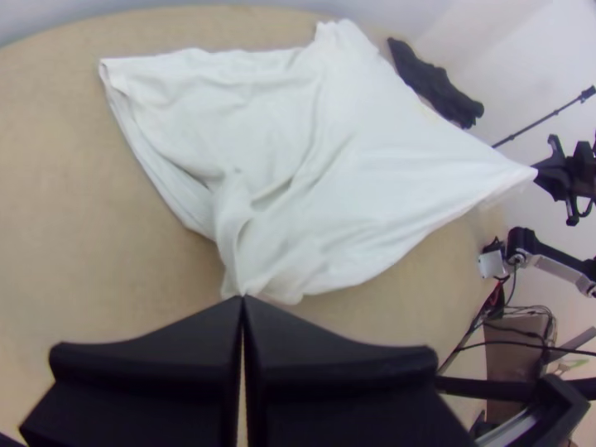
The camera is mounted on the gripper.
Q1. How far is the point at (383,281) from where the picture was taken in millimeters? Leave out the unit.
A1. 390

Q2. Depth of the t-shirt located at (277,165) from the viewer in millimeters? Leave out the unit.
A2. 327

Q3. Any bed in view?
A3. no

